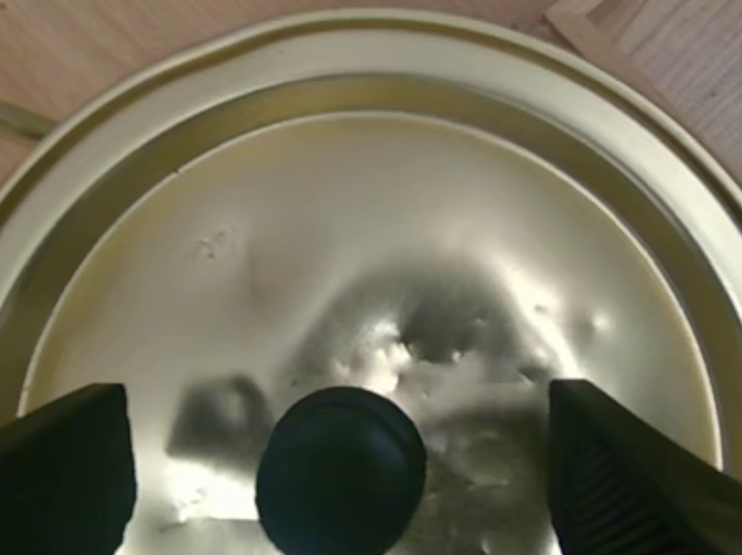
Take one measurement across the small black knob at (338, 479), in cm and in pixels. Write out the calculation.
Real size: about 2.3 cm
Edges: (264, 451), (414, 509)
Size in pixels = sqrt((414 - 264)^2 + (509 - 451)^2) = 161 px
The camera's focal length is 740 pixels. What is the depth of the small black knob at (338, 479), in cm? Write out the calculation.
Distance from the camera = focal length * real size / size in pixels = 740 * 2.3 / 161 = 10.6 cm
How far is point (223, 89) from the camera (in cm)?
14.1
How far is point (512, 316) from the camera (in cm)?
13.4
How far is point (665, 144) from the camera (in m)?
0.14
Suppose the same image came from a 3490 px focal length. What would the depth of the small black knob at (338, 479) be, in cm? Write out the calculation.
Distance from the camera = focal length * real size / size in pixels = 3490 * 2.3 / 161 = 49.9 cm
